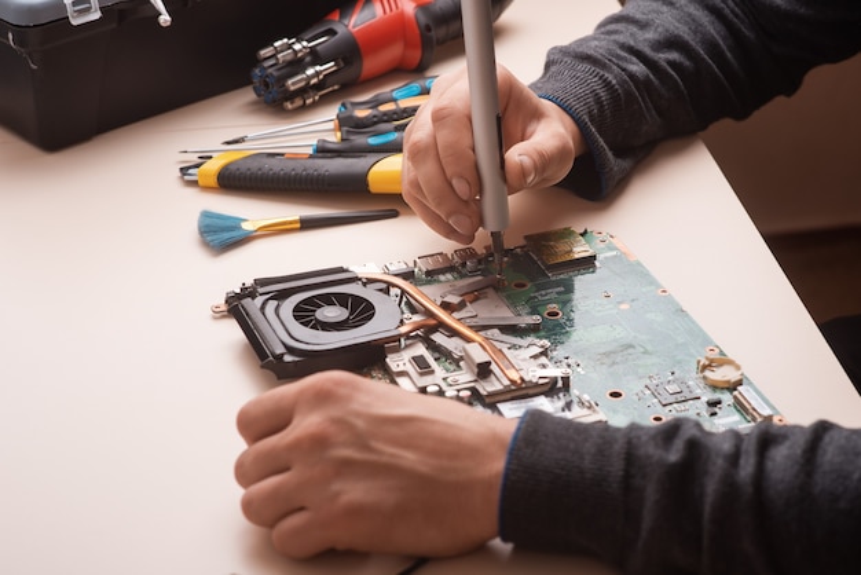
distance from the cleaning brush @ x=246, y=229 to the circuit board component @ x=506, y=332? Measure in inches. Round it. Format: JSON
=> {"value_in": 7}
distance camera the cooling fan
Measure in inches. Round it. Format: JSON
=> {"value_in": 31}
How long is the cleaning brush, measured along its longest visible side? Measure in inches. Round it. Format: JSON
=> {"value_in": 4}
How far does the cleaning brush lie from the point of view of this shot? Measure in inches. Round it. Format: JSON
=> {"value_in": 34}
